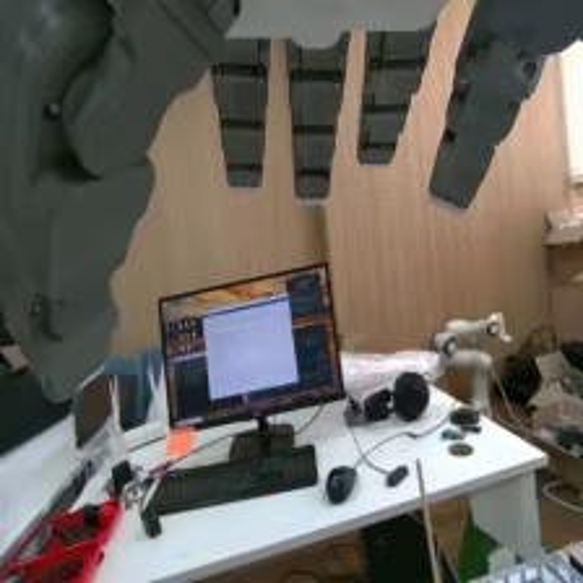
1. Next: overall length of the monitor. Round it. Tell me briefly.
Roughly 52 cm at its longest.
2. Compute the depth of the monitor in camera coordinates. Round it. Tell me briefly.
Somewhere near 107 cm.
